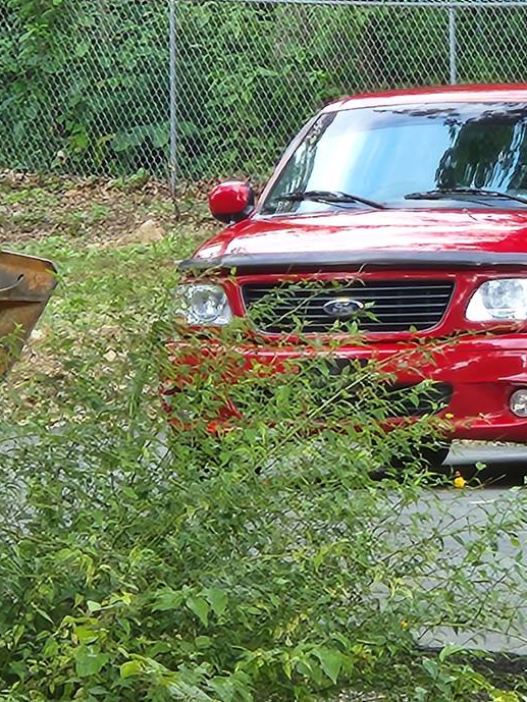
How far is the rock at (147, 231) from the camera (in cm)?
3675.0
